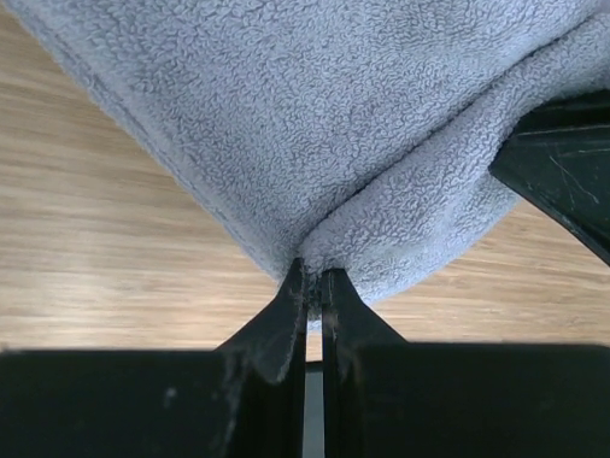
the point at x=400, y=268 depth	5.7 inches.
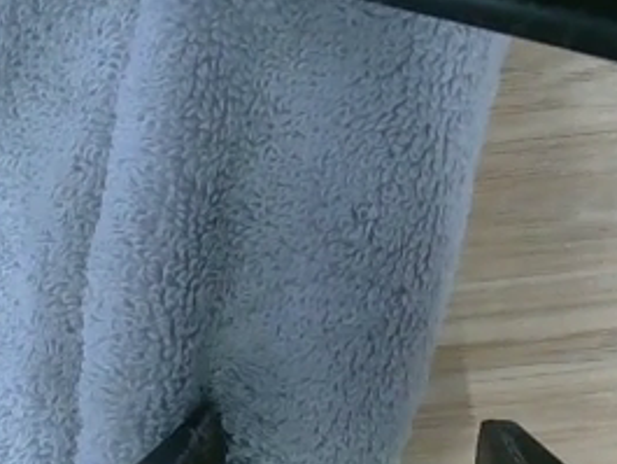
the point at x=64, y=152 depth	5.6 inches.
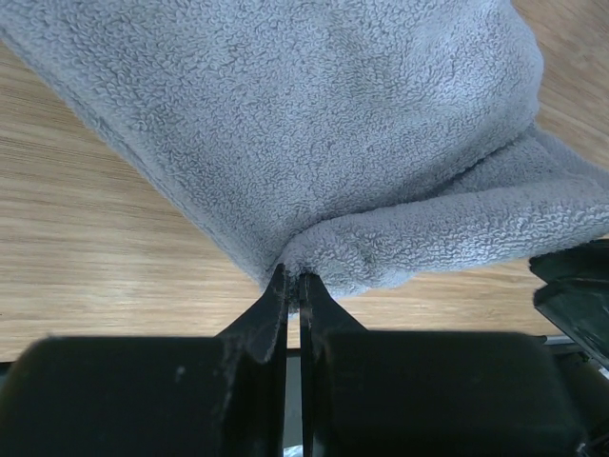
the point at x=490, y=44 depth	5.3 inches.
